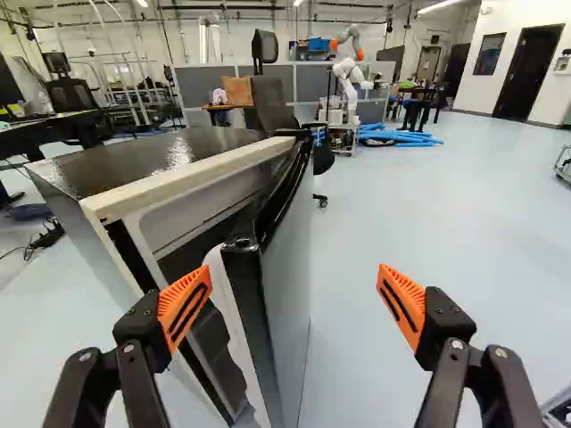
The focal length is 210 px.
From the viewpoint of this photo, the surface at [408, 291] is 140 millimeters away.
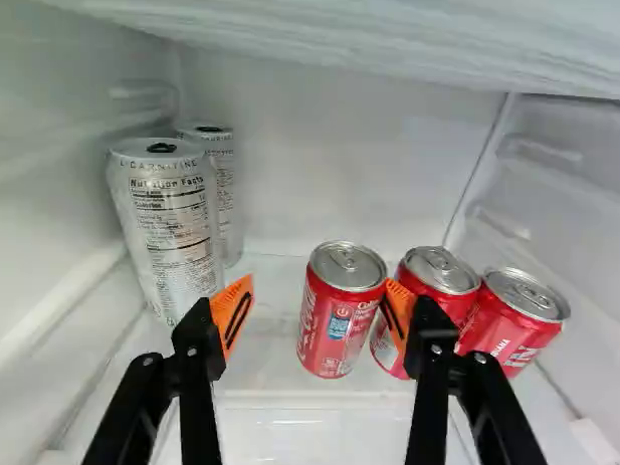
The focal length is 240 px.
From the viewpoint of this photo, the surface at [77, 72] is 146 millimeters away.
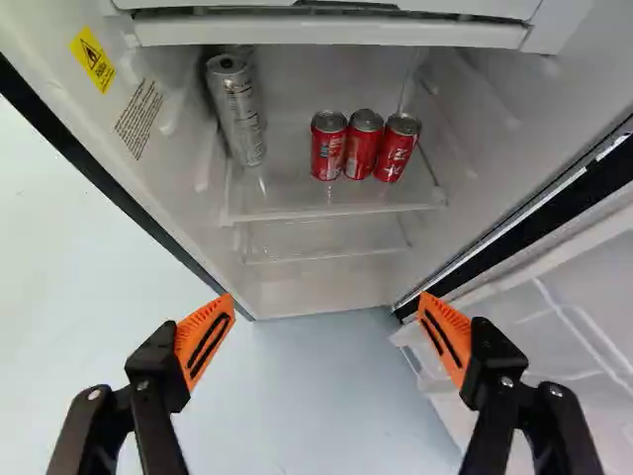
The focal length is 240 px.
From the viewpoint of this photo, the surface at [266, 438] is 559 millimeters away.
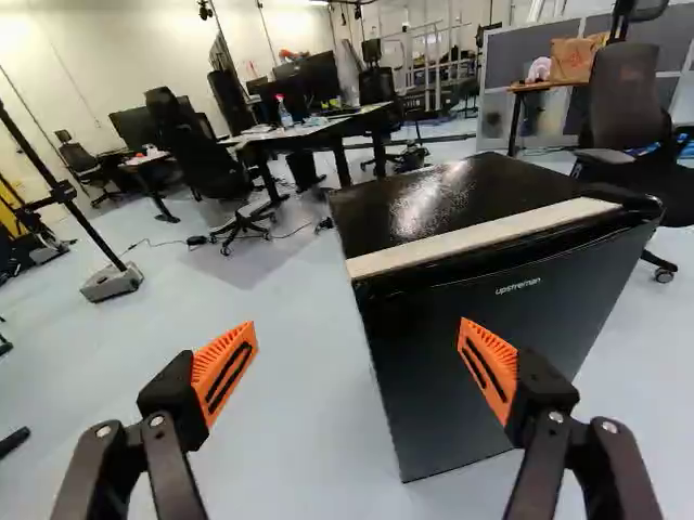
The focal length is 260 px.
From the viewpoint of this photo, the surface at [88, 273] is 2600 millimeters away.
